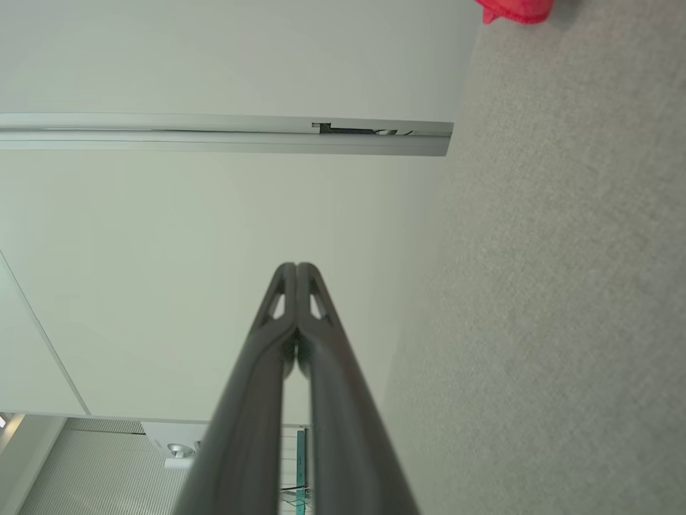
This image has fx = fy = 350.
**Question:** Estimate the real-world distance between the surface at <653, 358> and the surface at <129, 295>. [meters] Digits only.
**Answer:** 0.997

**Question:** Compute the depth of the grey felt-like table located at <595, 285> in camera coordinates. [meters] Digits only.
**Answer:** 0.183

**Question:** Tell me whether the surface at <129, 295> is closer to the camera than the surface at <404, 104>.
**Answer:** no

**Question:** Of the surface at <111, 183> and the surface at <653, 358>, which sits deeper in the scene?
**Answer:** surface at <111, 183>

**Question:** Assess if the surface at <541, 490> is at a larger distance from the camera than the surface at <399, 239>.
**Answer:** no

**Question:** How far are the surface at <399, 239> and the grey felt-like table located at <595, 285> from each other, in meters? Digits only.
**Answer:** 0.634

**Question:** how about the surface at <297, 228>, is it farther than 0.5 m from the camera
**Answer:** yes

